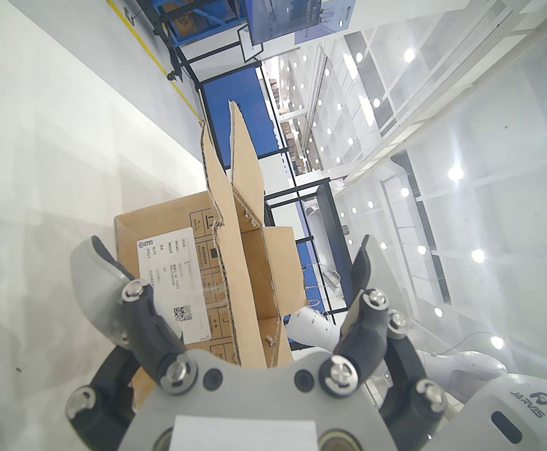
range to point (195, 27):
2.49 metres
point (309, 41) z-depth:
3.07 metres
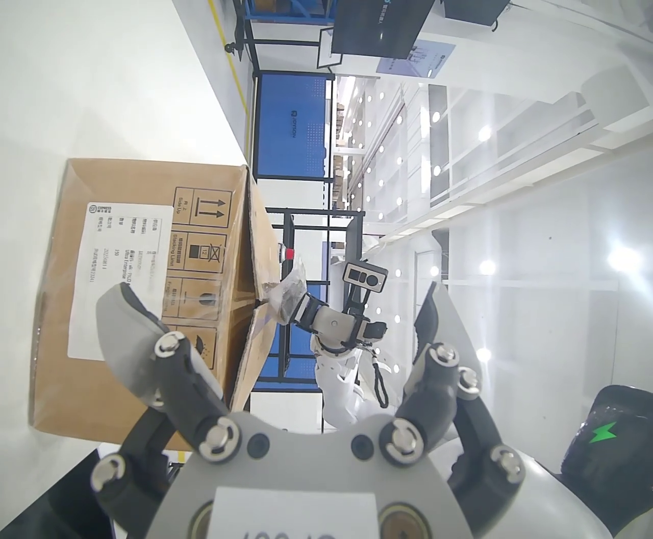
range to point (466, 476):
0.06 metres
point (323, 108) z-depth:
3.32 metres
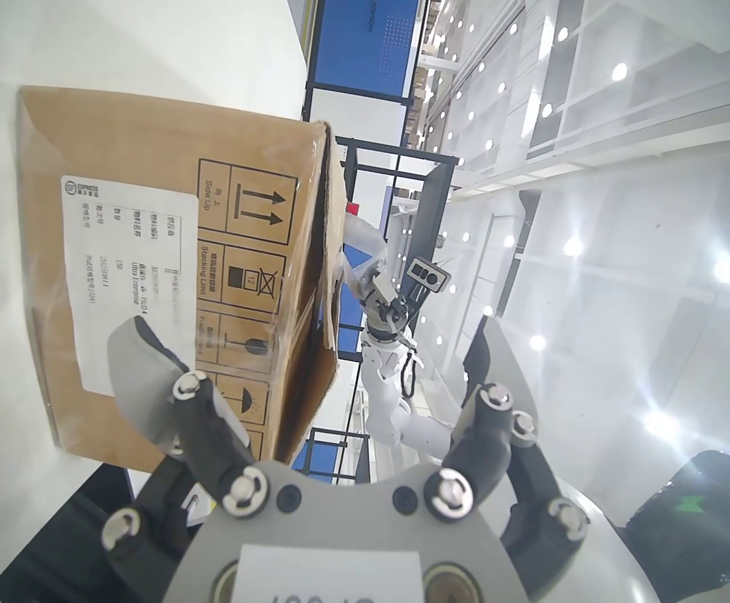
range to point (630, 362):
3.30 metres
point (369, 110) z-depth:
2.69 metres
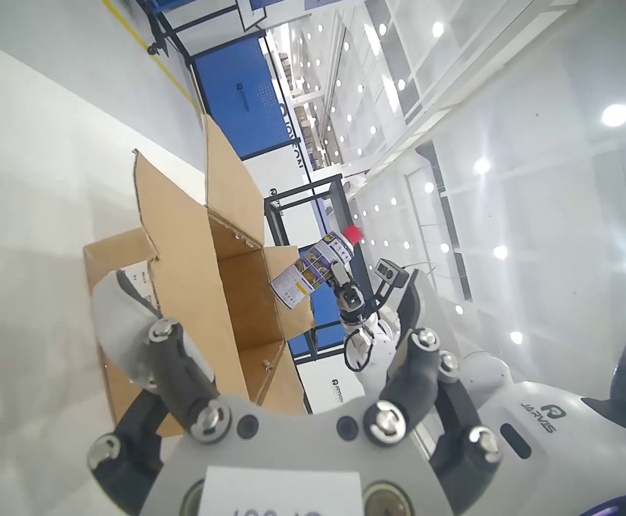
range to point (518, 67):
2.96 metres
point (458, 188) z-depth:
4.41 metres
